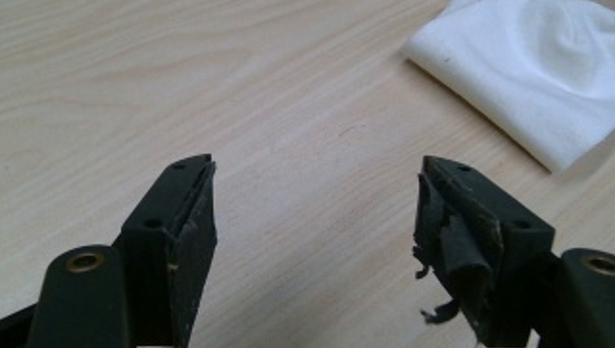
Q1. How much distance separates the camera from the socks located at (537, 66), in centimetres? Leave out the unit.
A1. 19.0

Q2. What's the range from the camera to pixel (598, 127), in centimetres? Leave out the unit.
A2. 17.4

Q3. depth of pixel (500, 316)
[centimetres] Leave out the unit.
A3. 7.6

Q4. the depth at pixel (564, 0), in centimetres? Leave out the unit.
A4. 19.7

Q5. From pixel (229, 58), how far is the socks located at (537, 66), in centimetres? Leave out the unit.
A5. 13.6

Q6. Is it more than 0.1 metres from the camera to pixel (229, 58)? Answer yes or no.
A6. yes

